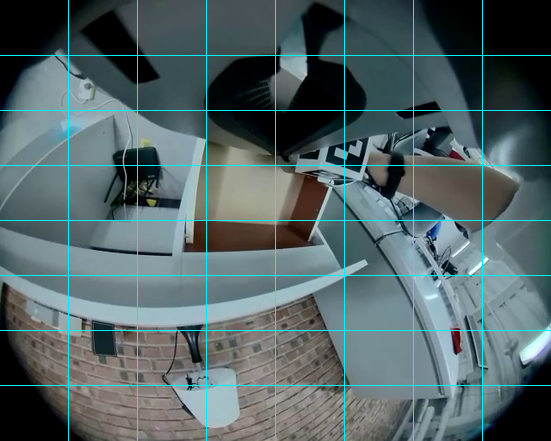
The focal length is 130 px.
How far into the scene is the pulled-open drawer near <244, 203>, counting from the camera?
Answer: 31.9 centimeters
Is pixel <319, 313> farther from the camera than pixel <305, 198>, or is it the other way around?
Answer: Pixel <319, 313>
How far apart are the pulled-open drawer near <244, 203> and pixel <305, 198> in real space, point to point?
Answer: 17.1 centimeters
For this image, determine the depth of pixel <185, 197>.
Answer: 19.6 centimeters
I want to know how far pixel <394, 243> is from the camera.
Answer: 41.0 centimeters
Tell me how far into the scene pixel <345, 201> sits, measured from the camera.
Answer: 57.9 centimeters
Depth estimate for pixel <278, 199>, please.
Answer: 36.2 centimeters
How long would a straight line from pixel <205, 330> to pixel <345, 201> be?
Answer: 87.7 centimeters
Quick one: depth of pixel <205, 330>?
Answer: 42.0 centimeters
